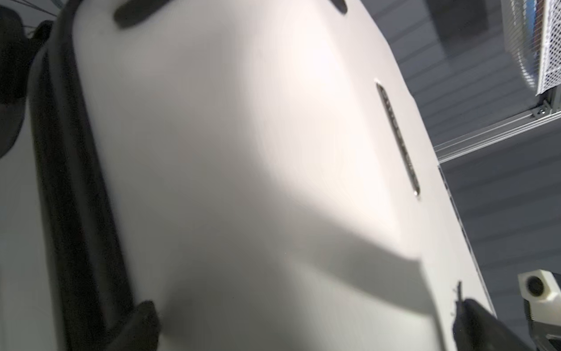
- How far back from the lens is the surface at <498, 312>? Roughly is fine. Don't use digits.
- Sixty-seven centimetres
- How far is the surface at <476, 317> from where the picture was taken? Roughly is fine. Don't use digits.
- Eight centimetres
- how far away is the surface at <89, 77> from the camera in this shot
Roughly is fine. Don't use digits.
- Eleven centimetres
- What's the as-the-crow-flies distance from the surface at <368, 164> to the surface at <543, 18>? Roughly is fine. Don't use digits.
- Thirty centimetres
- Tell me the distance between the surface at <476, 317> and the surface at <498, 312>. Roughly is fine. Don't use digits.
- Seventy-eight centimetres
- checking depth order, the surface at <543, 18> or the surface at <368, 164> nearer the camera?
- The surface at <368, 164>
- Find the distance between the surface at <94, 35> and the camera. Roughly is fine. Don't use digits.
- Eleven centimetres
